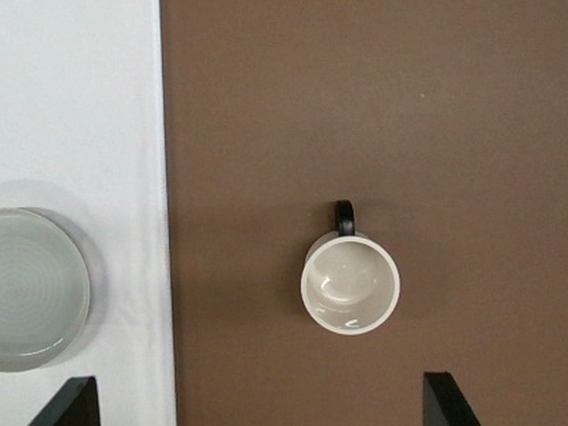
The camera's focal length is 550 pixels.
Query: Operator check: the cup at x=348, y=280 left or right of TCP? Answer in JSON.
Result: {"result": "right"}
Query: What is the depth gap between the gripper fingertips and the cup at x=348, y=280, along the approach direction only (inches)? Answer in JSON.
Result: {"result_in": 16.4}
